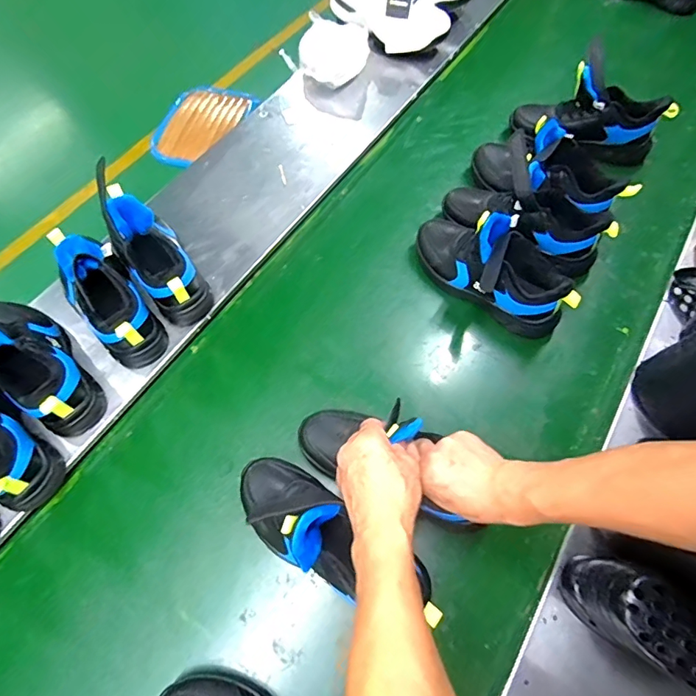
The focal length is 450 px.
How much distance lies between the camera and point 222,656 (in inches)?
20.58

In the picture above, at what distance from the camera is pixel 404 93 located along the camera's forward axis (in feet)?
3.170

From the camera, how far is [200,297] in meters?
0.674

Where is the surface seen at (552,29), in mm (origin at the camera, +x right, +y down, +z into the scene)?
(568, -884, 1249)

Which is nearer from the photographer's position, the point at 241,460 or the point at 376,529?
the point at 376,529

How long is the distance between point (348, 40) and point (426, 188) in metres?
0.406

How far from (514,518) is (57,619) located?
1.737ft

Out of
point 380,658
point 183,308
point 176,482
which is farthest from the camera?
point 183,308

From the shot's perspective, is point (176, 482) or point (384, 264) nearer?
point (176, 482)

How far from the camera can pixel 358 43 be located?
0.978 metres

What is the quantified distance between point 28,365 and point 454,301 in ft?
2.035

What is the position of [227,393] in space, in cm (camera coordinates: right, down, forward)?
(-17.3, 6.5, 64.8)

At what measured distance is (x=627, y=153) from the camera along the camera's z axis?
86.1cm

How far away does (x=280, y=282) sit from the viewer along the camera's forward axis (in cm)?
74.3

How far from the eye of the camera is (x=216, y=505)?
0.593 metres

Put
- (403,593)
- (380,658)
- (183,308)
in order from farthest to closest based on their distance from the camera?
(183,308) > (403,593) > (380,658)

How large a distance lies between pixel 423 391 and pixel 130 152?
203.1 centimetres

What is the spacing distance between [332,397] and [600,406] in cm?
38.8

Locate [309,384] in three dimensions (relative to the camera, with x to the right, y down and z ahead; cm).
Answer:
(-5.6, 5.4, 66.4)

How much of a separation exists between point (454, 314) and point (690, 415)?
0.345 metres

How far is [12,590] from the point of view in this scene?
541mm

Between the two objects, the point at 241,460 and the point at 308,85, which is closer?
the point at 241,460

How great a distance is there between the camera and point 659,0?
1153 millimetres
